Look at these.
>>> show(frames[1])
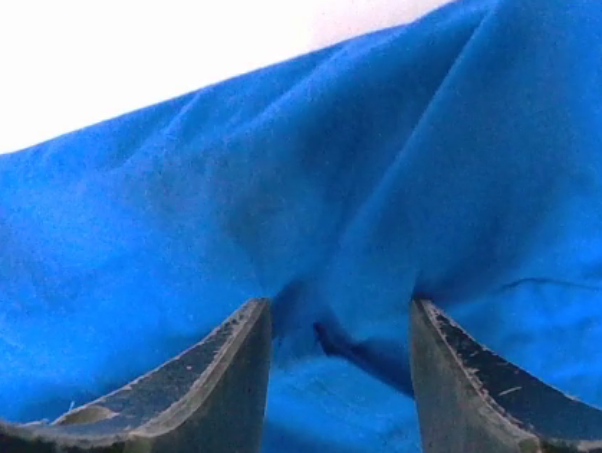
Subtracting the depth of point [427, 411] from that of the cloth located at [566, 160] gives 1.1 in.
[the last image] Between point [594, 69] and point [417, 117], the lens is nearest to point [594, 69].
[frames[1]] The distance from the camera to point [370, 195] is 6.4 in.
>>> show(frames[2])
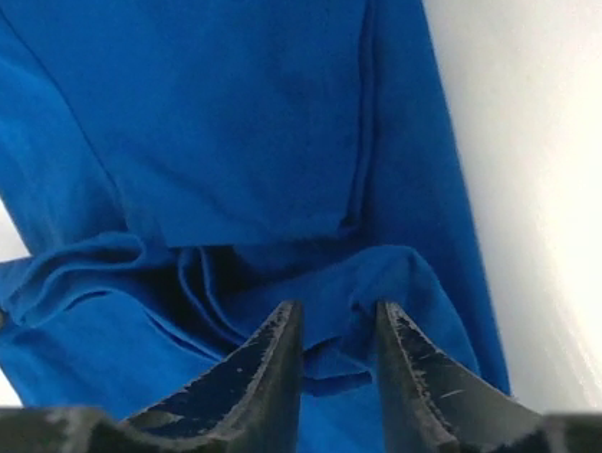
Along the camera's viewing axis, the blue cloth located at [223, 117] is 8.0 in out.
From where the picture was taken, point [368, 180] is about 7.2 in away.
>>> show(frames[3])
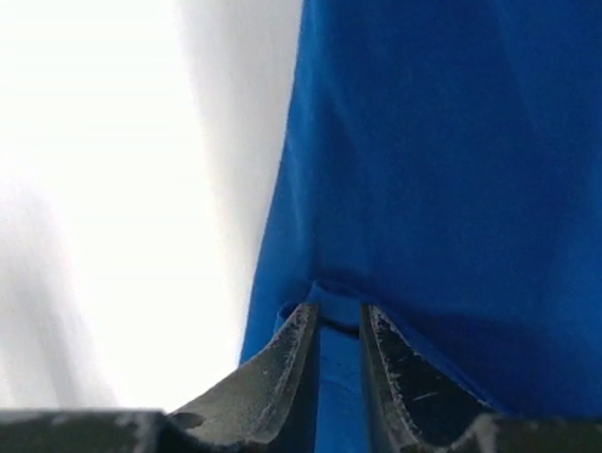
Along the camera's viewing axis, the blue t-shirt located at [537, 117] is 4.6 in out.
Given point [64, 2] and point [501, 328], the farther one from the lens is point [64, 2].
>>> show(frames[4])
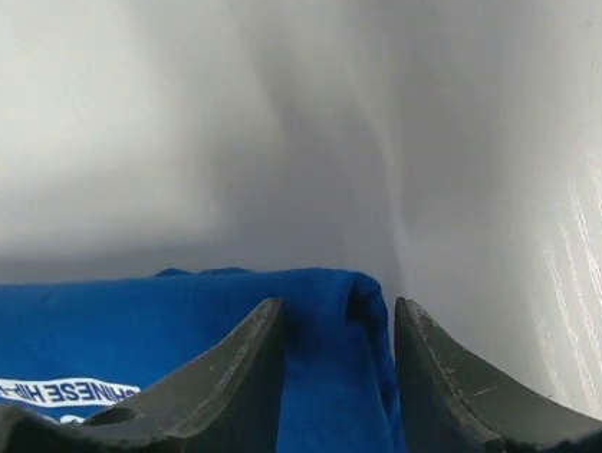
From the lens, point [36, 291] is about 8.2 in away.
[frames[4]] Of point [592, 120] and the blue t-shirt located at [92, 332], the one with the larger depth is the blue t-shirt located at [92, 332].
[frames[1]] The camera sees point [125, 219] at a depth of 7.5 in.
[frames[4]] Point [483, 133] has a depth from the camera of 5.8 in.
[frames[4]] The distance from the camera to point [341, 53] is 6.3 in.
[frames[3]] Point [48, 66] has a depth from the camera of 7.4 in.
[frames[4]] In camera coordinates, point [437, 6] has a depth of 5.7 in.
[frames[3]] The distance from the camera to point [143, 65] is 6.7 in.
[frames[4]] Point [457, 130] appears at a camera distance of 5.9 in.
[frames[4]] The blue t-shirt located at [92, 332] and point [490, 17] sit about 5.9 in from each other.
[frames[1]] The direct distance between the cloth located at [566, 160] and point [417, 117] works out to 1.6 in.
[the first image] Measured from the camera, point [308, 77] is 6.4 in away.
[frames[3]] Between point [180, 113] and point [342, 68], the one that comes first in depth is point [342, 68].
